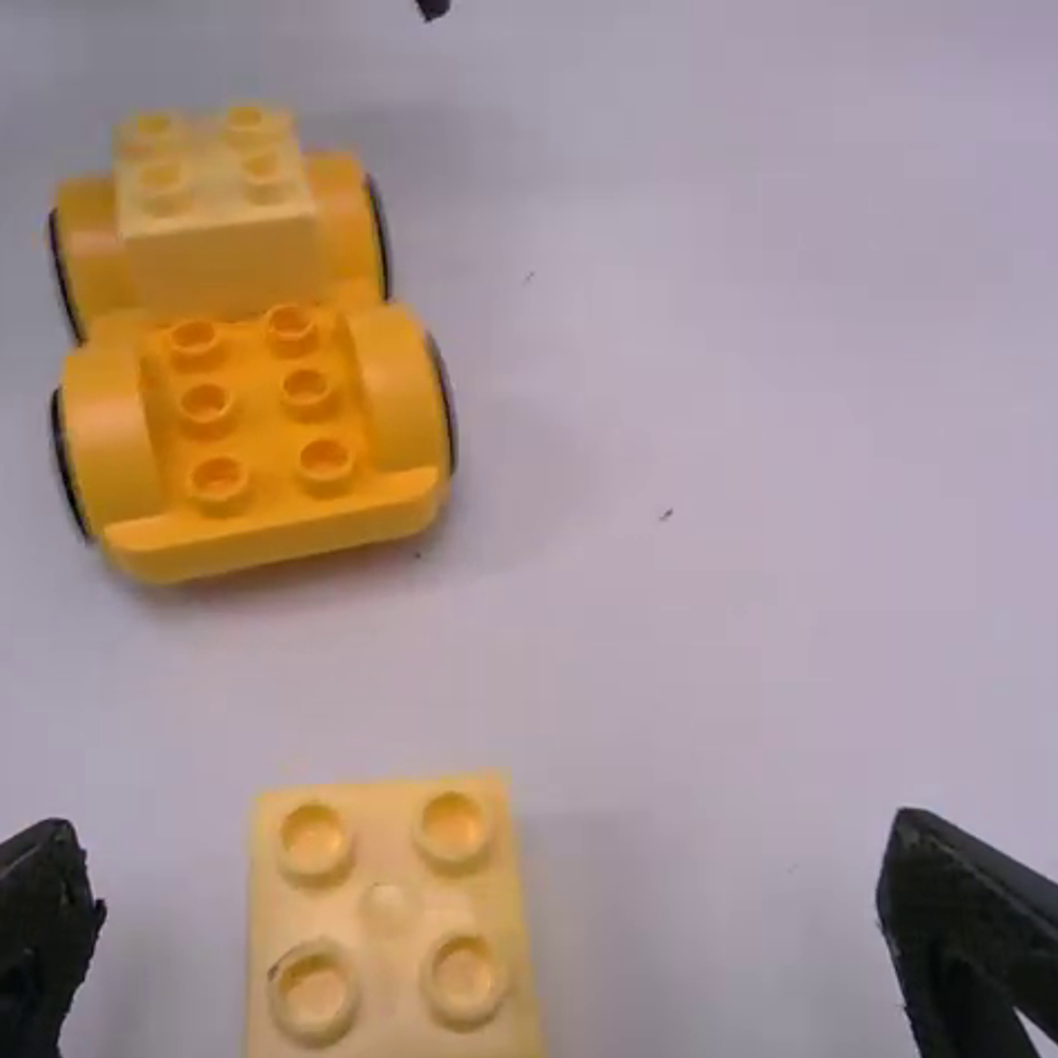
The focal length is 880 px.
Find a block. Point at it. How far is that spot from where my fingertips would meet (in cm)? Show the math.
Where the fingertips would meet: pixel (485, 865), depth ≈ 9.5 cm
Block: pixel (390, 947), depth ≈ 9.5 cm
Forward = object depth - fingertip depth = 9.5 - 9.5 = 0.0 cm
Right of the fingertips ≈ -1.0 cm
Down from the fingertips ≈ 0.9 cm
Distance = sqrt(forward^2 + right^2 + down^2) = sqrt(0.0^2 + (-1.0)^2 + 0.9^2) = 1.3 cm
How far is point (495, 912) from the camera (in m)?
0.098
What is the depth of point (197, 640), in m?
0.141
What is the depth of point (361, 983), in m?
0.093
